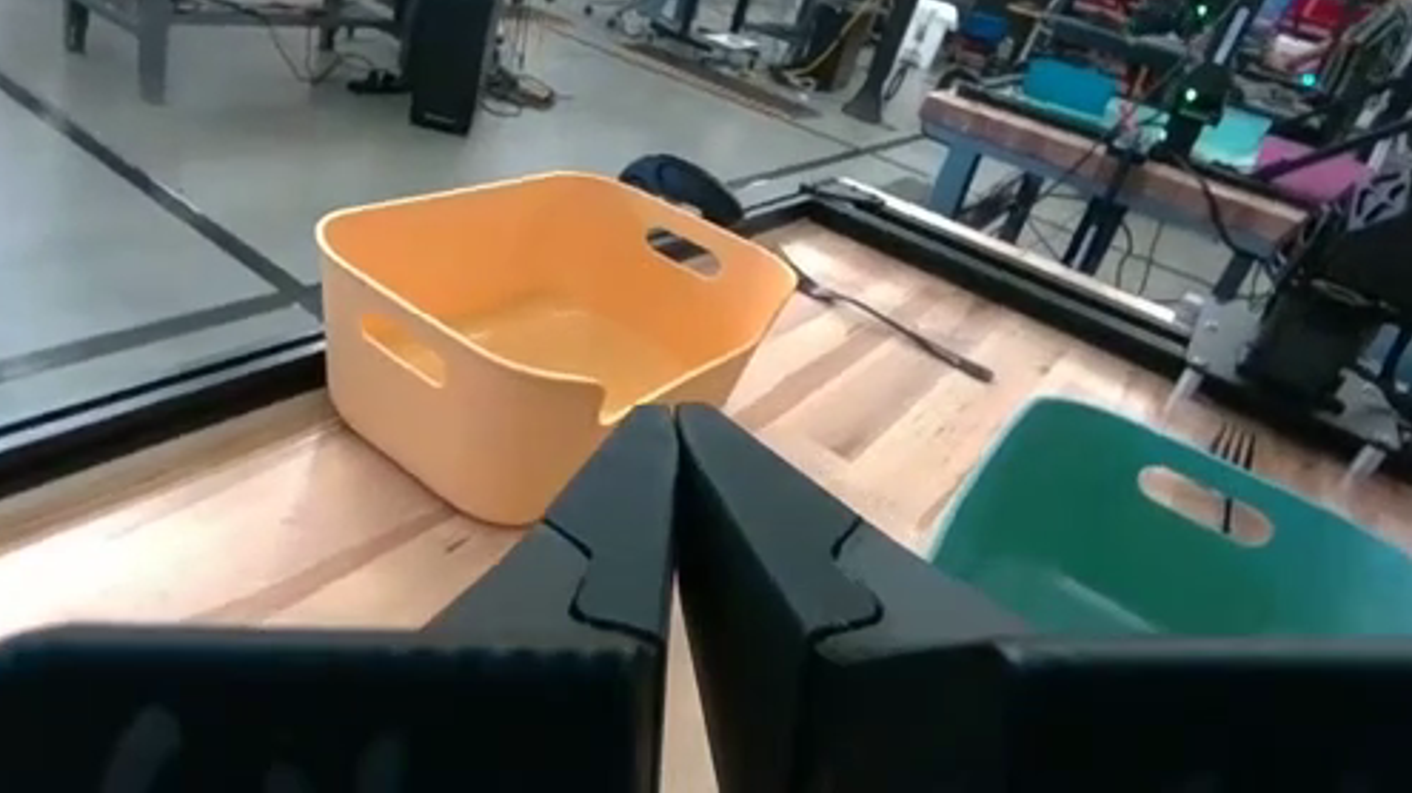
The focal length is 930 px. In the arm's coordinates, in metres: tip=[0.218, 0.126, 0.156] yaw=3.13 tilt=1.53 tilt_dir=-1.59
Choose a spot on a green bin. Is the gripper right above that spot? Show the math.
Green bin: at (1062, 540)
Where the gripper would land: below the image
Error right in the image ~ 0.220 m
Error up in the image ~ 0.225 m
Image right, in the arm's axes = (cos(yaw), sin(yaw)) = (cos(3.13), sin(3.13)) = (-1.000, 0.012)
Image up, in the arm's axes = (-sin(yaw), cos(yaw)) = (-0.012, -1.000)
Move = error right * image right + error up * image up = 0.220 * (-1.000, 0.012) + 0.225 * (-0.012, -1.000) = (-0.223, -0.222) m
Target = tip + move = (0.218, 0.126) + (-0.223, -0.222) = (-0.005, -0.096) m
Distance to move = sqrt((-0.223)**2 + (-0.222)**2) = 0.315 m
Lined up (within 0.02 m)? 0.315 >= 0.02, so no
